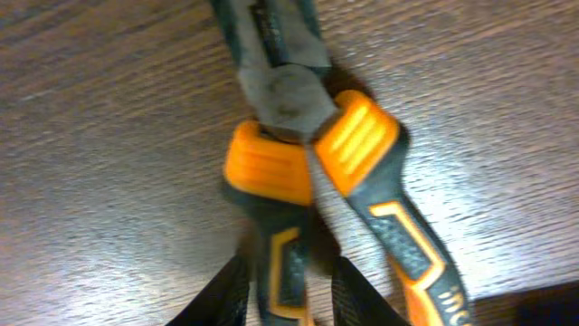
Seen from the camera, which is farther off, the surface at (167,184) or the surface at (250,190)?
The surface at (167,184)

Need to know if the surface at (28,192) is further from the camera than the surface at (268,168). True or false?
True

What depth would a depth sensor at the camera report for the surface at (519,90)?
7.6cm

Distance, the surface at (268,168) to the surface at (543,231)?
9.7cm

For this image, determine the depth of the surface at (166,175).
8.3cm

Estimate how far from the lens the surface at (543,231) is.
9.5cm

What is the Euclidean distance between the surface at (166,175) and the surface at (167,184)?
0.3cm

